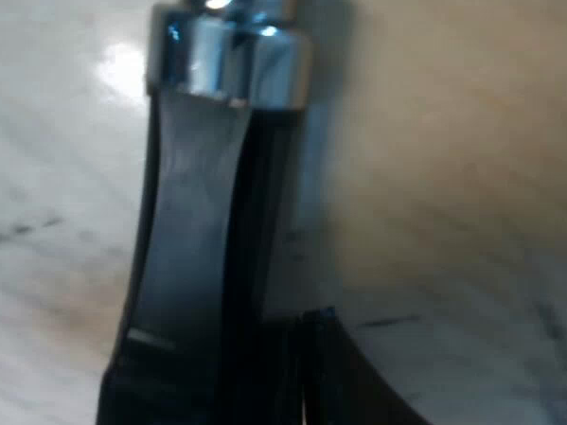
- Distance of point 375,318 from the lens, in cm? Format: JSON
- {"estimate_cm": 11.9}
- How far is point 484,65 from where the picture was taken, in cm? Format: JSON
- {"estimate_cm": 9.9}
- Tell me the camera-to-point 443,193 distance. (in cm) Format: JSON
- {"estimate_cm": 10.7}
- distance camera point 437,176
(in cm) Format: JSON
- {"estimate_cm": 10.7}
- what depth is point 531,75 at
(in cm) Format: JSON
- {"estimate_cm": 9.8}
